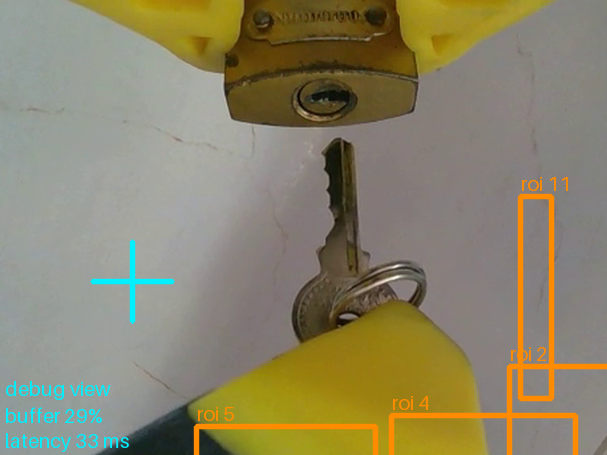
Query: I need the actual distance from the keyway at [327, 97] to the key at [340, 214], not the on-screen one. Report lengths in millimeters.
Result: 20
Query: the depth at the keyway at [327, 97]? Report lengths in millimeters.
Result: 88
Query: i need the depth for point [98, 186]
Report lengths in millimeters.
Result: 231
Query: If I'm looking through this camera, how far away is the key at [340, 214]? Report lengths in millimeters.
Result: 86
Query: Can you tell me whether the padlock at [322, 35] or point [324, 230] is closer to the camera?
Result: padlock at [322, 35]
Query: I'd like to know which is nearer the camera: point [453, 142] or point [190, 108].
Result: point [190, 108]
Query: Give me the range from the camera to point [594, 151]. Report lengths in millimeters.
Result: 335
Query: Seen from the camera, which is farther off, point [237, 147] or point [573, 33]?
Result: point [573, 33]
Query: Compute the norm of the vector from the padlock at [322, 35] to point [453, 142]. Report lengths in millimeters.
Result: 226
